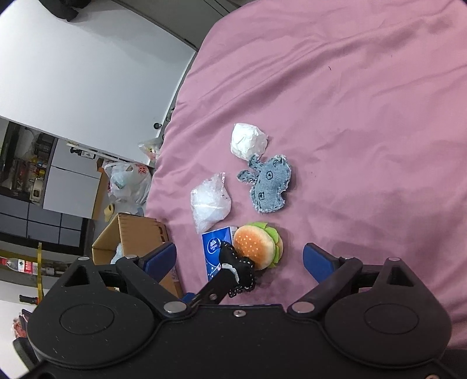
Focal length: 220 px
Input: With y pointing up, when moving the mouse from the burger-shaped toy at column 256, row 241 to the small grey plush at column 271, row 180, is the vertical offset negative or positive?
Output: positive
Input: When a scanner sweeps this picture from top to bottom, does it reach the blue tissue pack at column 211, row 238 later than the small grey plush at column 271, row 180?
Output: yes
